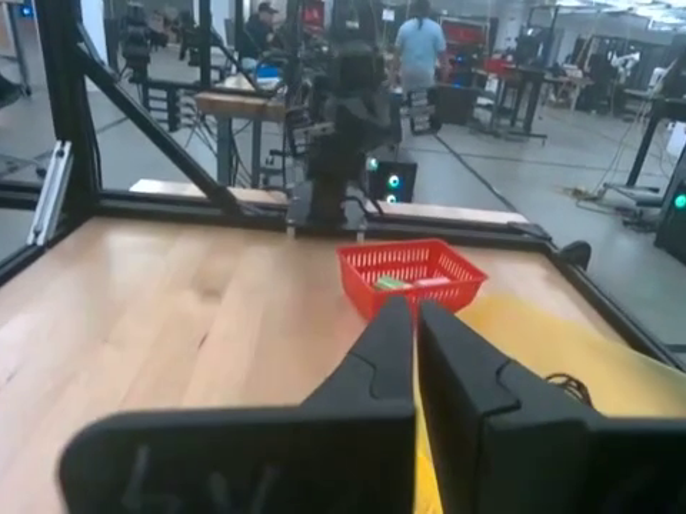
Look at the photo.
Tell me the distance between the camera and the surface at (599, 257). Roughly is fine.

The camera is separated from the surface at (599, 257) by 10 feet.

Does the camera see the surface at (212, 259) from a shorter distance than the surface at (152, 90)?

yes

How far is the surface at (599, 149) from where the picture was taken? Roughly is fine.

The surface at (599, 149) lies at roughly 16 feet from the camera.

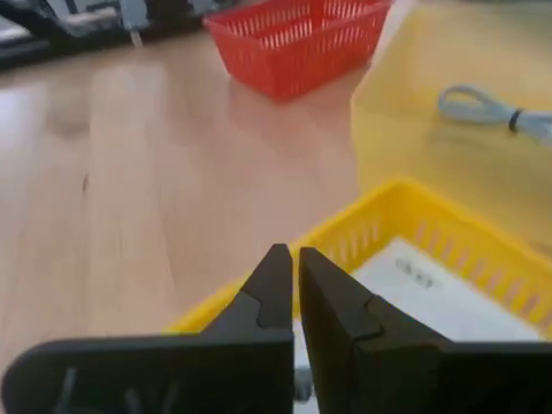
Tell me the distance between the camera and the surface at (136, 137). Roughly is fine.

The camera is separated from the surface at (136, 137) by 1 foot.

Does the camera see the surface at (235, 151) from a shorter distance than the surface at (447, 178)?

no

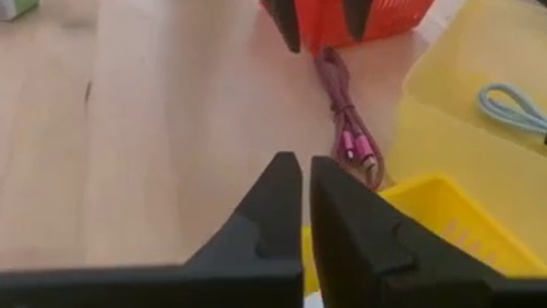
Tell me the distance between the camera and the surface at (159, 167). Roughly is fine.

The camera is separated from the surface at (159, 167) by 1 foot.

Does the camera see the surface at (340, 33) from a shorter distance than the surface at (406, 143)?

no

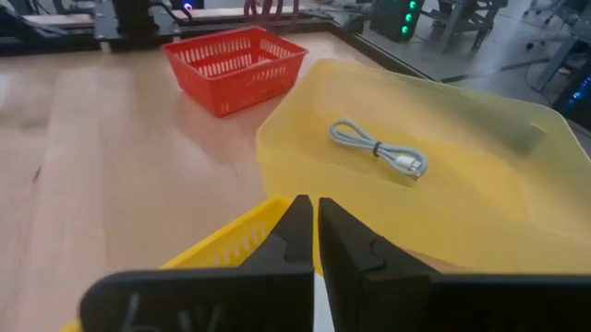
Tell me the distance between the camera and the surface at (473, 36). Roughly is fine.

The camera is separated from the surface at (473, 36) by 12 feet.

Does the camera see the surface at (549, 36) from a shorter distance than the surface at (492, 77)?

no

